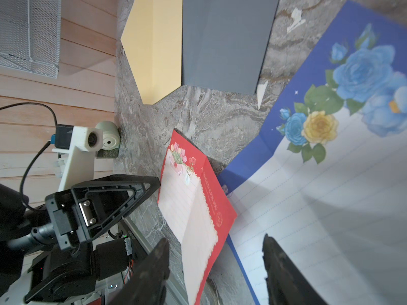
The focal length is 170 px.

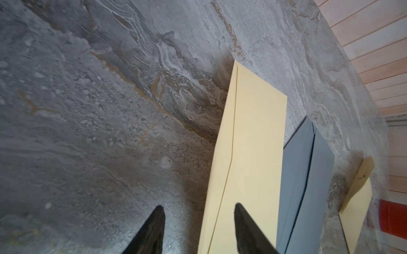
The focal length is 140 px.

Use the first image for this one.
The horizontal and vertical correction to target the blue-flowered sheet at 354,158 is 7.4 centimeters right and 4.3 centimeters up.
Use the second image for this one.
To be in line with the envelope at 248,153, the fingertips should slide 5.8 centimeters right.
